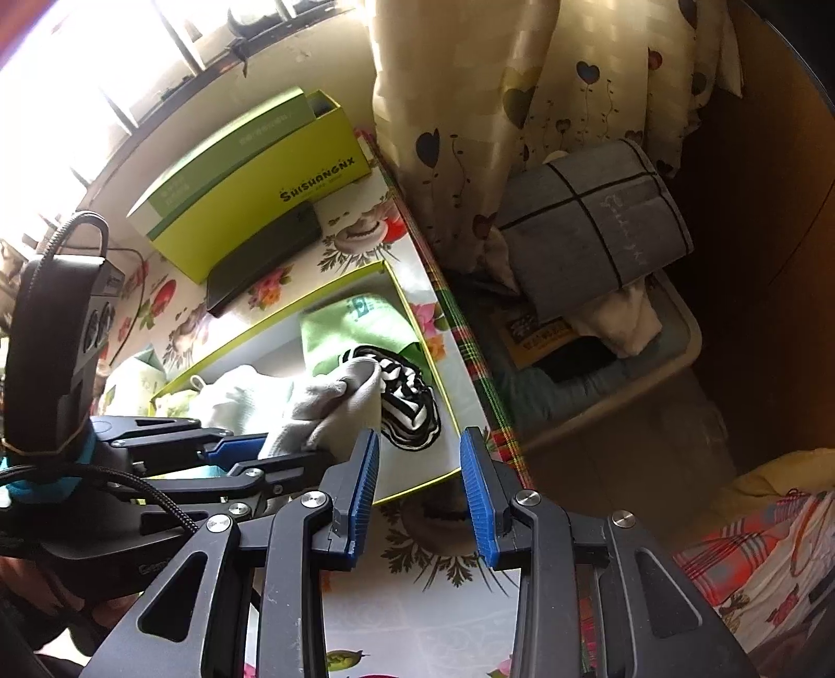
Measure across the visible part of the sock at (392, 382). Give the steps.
True span: about 7.2 cm
Opposite edges: (372, 345), (427, 448)
Span in pixels = sqrt((427 - 372)^2 + (448 - 345)^2) = 117 px
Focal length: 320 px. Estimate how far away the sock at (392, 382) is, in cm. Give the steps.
Distance from the camera = focal length * true span / span in pixels = 320 * 7.2 / 117 = 19.7 cm
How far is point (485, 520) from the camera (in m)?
0.075
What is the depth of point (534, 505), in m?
0.076
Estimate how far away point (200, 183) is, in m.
0.249
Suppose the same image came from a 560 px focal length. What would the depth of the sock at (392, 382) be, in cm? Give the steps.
Distance from the camera = focal length * true span / span in pixels = 560 * 7.2 / 117 = 34.5 cm
